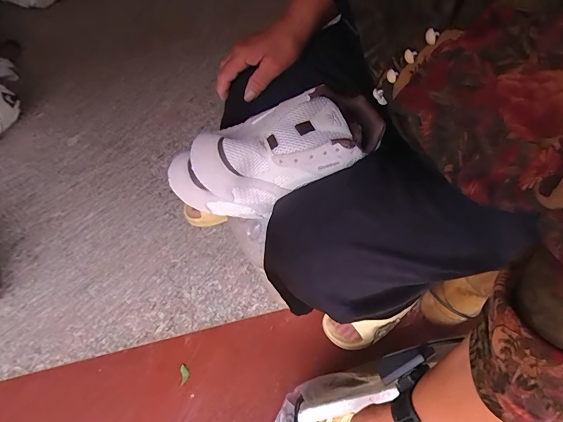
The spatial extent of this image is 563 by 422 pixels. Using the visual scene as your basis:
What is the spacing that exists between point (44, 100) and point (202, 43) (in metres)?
0.509

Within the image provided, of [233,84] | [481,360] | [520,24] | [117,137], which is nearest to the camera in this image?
[520,24]

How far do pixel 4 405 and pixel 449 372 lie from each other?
0.886 metres

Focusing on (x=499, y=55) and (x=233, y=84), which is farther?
(x=233, y=84)

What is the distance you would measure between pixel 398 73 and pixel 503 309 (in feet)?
0.656

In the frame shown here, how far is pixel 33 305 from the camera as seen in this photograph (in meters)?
0.857

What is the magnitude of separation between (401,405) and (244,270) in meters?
0.486

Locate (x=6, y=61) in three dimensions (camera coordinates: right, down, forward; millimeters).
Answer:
(-871, -479, 1216)

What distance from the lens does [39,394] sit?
30.60 inches

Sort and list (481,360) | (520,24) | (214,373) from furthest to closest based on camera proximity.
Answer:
(214,373) → (481,360) → (520,24)

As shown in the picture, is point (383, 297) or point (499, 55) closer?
point (499, 55)

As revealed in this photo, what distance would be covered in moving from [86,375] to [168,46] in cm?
93.8

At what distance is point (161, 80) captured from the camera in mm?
1080

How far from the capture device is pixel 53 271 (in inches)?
35.19

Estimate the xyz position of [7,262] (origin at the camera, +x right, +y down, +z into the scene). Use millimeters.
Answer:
(-657, 124, 918)

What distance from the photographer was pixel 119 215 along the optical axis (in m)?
0.925

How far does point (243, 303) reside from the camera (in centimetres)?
77.3

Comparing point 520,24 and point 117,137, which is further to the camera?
point 117,137

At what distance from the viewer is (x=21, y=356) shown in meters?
0.807

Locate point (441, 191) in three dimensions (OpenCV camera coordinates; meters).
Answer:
(0.168, -0.021, 0.350)

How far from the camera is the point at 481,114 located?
0.732ft

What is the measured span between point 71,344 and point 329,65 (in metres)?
0.781

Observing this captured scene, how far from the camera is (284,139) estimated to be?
38.7cm
